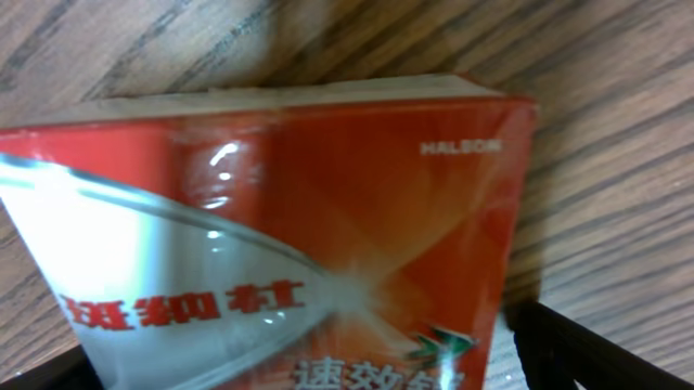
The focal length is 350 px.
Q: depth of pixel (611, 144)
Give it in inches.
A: 2.8 in, roughly.
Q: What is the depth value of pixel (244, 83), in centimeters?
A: Approximately 6.6 cm.
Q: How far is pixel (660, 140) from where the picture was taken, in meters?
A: 0.071 m or so.
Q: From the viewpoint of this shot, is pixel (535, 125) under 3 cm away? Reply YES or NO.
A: NO.
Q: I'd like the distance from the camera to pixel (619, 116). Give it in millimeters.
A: Roughly 69 mm.
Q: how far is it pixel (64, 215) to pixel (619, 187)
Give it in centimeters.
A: Somewhere around 10.2 cm.
